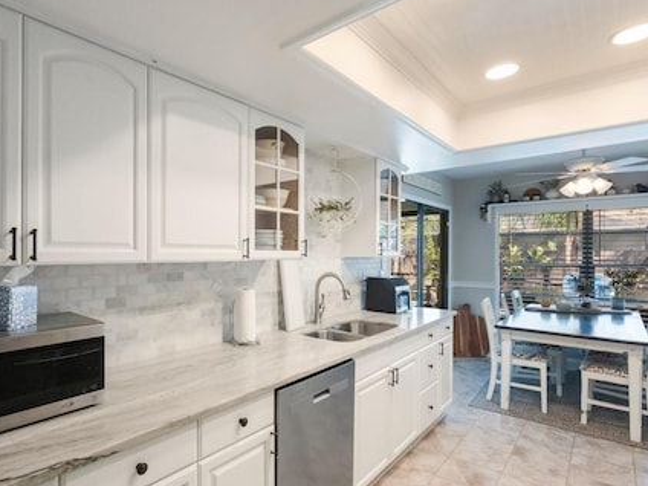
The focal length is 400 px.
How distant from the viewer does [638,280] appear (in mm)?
5321

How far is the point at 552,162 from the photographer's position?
17.3 ft

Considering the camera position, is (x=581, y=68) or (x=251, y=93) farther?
(x=581, y=68)

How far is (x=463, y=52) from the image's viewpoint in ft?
8.00

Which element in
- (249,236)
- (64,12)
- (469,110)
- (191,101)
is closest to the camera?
(64,12)

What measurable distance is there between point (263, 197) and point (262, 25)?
3.10ft

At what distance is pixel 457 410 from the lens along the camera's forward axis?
388 cm

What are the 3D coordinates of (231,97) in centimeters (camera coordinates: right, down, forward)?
(-47, -72, 195)

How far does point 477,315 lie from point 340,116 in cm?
449

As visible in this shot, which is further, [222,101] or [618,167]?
[618,167]

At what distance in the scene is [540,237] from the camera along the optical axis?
5.81m

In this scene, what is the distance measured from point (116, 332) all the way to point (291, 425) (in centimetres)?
89

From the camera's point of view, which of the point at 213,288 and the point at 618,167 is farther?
the point at 618,167

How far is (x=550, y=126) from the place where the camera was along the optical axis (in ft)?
9.90

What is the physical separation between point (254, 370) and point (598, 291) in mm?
4834

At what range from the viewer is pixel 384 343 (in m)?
2.45

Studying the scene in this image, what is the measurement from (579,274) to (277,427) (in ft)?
17.0

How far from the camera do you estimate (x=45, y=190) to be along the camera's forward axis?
120cm

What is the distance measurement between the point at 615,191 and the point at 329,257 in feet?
13.0

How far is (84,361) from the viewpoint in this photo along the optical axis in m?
1.22

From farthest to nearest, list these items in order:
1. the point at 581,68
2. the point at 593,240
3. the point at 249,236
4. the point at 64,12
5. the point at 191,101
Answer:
the point at 593,240
the point at 581,68
the point at 249,236
the point at 191,101
the point at 64,12

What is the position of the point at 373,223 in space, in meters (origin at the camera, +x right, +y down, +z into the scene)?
(0.36, -0.15, 3.27)

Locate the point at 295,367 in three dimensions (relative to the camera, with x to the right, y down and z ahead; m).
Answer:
(-0.15, 0.58, 1.84)
